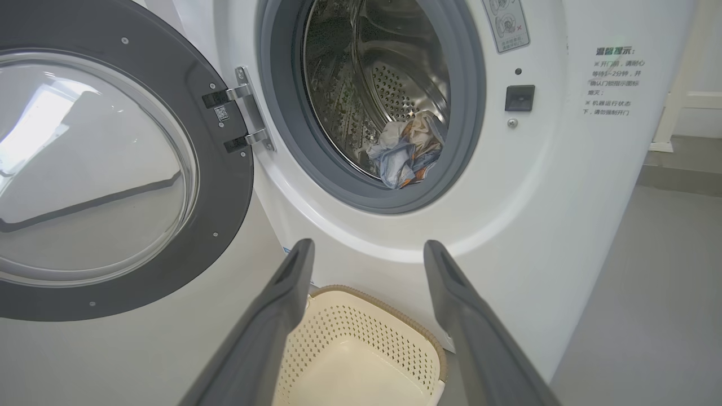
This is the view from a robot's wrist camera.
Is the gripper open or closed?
The gripper is open, with a clear gap between its two fingers.

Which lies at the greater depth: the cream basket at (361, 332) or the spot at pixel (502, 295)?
the cream basket at (361, 332)

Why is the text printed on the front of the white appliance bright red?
The text printed on the front of the appliance is not red; it is dark.

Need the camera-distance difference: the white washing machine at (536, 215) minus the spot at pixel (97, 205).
about -10.4 cm

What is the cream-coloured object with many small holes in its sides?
A plastic basket.

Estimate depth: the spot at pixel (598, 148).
about 20.8 cm

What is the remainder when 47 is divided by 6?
The remainder when 47 is divided by 6 is 5.

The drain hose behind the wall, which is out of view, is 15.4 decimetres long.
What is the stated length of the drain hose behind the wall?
The drain hose is stated to be 15.4 decimetres long.

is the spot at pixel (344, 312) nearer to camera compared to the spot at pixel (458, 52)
no

